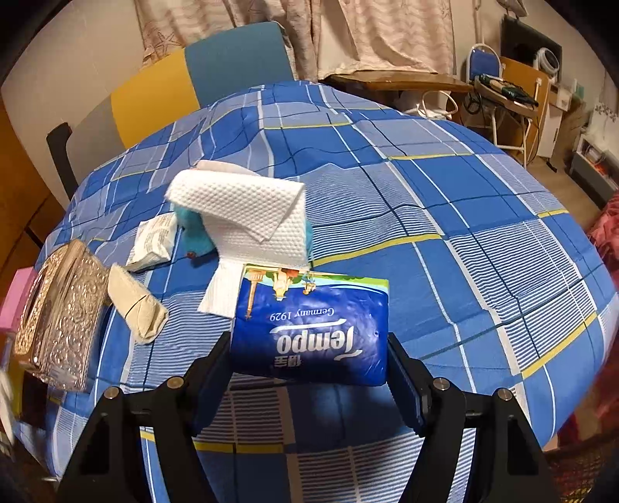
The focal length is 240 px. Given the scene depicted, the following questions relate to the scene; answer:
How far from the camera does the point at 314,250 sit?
0.744ft

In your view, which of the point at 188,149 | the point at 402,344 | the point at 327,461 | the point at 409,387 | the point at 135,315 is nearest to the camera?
the point at 409,387

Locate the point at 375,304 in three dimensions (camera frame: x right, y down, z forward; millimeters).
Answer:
(30, 15, 102)

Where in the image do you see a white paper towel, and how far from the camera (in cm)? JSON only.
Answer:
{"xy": [251, 220], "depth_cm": 19.0}

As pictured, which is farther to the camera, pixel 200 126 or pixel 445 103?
pixel 445 103

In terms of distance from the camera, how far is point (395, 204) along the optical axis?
0.803 ft

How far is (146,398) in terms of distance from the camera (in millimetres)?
64

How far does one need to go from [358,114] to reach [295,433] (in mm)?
542

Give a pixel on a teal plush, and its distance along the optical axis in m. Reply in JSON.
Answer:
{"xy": [193, 232], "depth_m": 0.214}

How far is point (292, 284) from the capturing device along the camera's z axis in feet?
0.355

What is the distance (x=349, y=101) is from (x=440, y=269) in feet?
1.839

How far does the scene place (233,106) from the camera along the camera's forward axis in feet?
1.565

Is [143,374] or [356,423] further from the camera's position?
[143,374]

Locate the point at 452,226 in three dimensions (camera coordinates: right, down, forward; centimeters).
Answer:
(15.3, -4.7, 21.5)

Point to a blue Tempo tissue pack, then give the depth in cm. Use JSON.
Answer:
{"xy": [313, 328], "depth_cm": 9.8}

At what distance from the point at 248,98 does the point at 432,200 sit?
1.778 ft

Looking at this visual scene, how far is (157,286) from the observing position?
0.798ft

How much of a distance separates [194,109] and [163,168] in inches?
14.75

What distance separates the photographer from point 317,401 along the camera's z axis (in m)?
0.145

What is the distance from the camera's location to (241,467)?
0.120m
